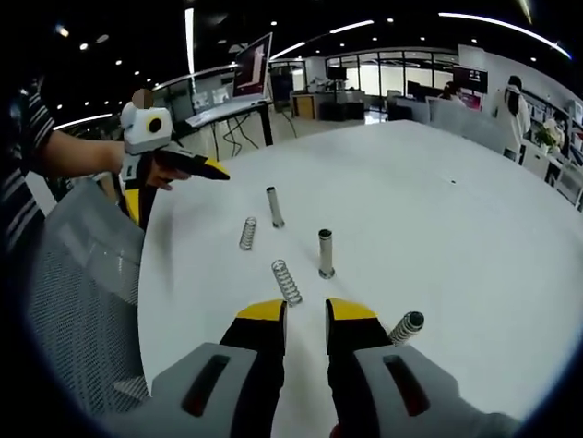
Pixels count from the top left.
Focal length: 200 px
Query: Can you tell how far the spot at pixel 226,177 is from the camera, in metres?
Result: Approx. 0.288 metres
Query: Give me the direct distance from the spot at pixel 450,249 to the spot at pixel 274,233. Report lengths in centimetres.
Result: Approx. 23.8 centimetres
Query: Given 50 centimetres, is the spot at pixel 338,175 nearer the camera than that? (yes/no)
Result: Yes
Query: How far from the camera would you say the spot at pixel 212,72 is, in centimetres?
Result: Approx. 385.7 centimetres
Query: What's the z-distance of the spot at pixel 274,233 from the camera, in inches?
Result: Approx. 10.3 inches
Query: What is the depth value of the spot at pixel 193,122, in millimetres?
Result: Approx. 521 millimetres
